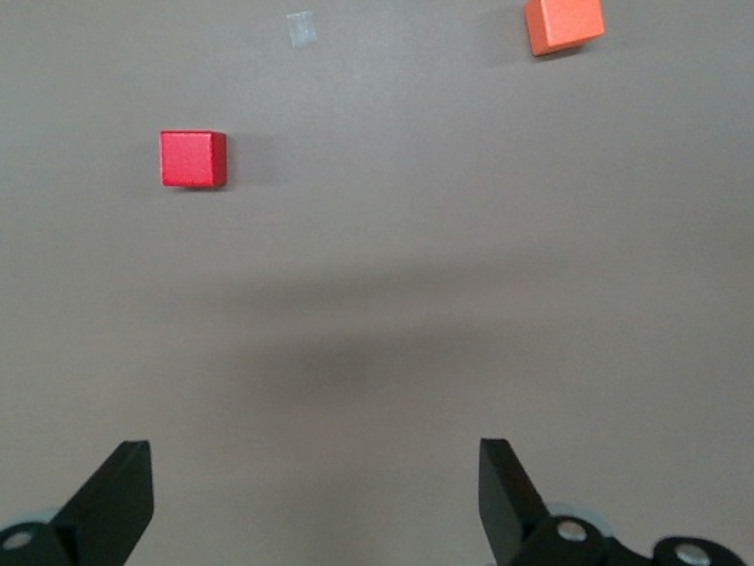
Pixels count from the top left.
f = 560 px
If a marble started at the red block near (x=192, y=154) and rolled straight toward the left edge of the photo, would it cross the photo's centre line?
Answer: no
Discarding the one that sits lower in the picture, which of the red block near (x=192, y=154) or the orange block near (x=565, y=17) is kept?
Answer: the orange block
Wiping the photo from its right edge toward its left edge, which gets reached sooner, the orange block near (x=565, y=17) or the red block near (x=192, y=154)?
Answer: the orange block
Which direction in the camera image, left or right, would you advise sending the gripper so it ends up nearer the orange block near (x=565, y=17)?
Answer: right
